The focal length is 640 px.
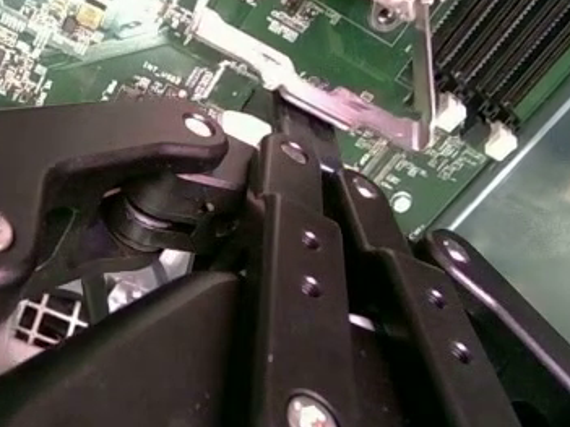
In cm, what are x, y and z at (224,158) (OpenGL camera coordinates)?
(-1.1, 1.0, -11.9)

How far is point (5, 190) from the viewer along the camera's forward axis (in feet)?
0.245

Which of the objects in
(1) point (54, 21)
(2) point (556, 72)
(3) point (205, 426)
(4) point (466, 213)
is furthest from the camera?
(4) point (466, 213)

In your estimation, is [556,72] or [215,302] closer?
[215,302]

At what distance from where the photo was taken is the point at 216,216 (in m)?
0.115

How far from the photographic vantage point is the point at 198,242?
0.116m

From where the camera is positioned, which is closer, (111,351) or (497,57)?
(111,351)

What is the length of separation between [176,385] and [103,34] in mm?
146

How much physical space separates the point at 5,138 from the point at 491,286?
0.084 meters

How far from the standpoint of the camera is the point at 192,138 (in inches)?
4.25

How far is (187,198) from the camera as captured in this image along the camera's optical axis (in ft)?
0.359

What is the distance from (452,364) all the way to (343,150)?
140 mm

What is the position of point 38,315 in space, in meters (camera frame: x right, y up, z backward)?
(-0.091, -0.038, -0.235)

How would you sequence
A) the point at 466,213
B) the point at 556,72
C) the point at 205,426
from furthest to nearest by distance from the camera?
the point at 466,213
the point at 556,72
the point at 205,426

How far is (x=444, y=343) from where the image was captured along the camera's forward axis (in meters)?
0.088

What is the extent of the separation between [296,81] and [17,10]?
3.57 inches

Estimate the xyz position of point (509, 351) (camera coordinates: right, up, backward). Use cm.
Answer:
(3.6, -2.2, -10.9)

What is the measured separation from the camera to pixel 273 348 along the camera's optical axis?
72 mm

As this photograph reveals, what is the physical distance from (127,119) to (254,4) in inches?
3.84

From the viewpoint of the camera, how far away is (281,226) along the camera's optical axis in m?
0.095

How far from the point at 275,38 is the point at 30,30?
2.95 inches

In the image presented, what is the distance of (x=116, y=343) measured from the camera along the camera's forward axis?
0.070 metres

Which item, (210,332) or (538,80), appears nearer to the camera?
(210,332)
